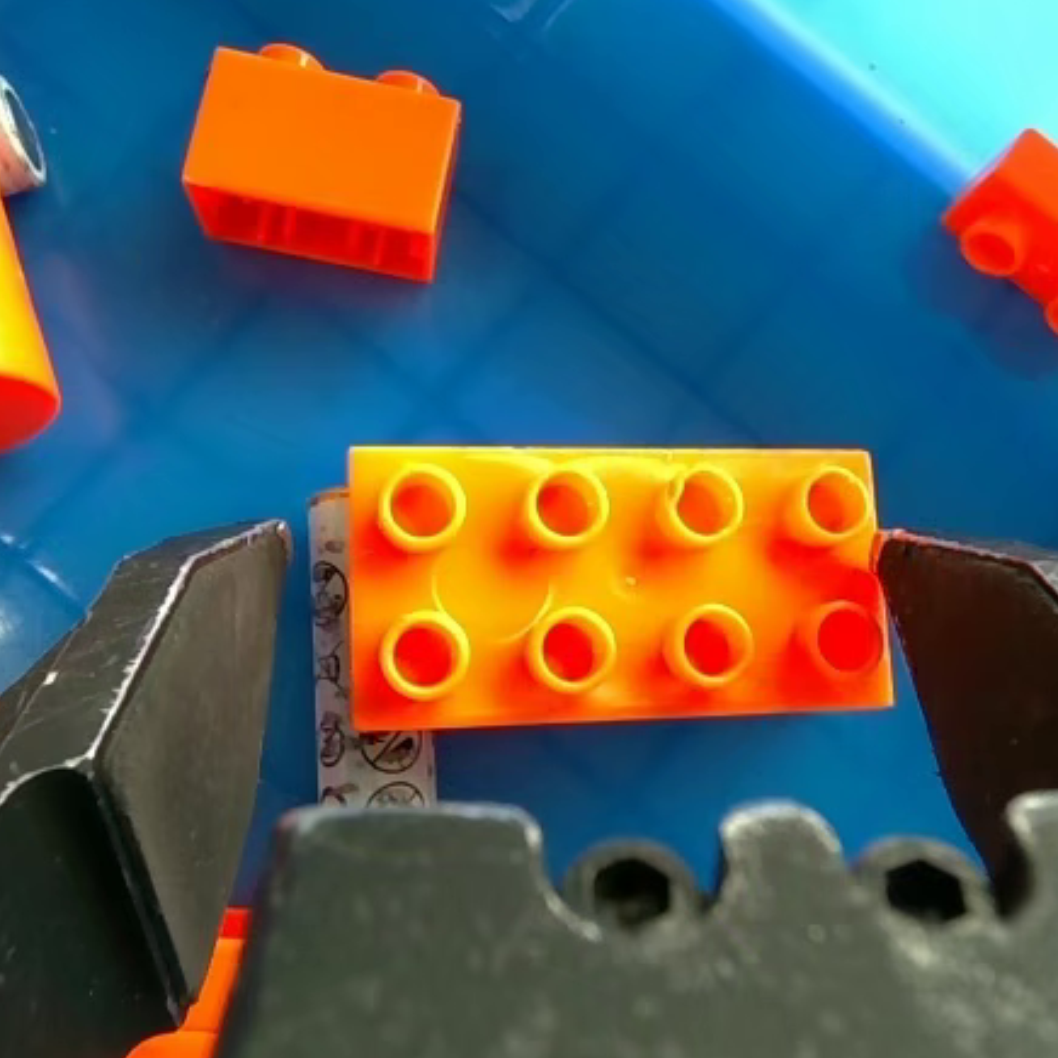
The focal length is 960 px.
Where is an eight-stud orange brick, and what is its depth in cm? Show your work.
Location: (615, 617)
Opposite edges: (351, 590), (875, 573)
Apparent size = √((875 - 351)² + (590 - 573)²) = 524 px
Real size ≈ 5.9 cm
Depth = focal length × real size / apparent size = 960 × 5.9 / 524 = 10.8 cm
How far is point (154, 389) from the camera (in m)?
0.122
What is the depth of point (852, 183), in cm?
14.0
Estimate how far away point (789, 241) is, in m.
0.139
